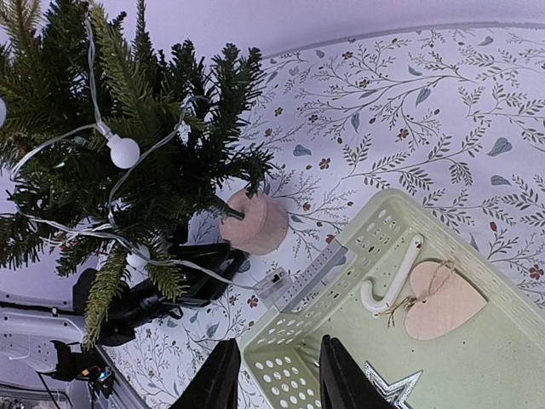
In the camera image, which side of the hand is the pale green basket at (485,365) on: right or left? right
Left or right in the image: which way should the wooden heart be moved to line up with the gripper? left
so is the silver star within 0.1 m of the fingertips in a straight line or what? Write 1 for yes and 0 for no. 0
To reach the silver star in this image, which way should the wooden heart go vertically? down
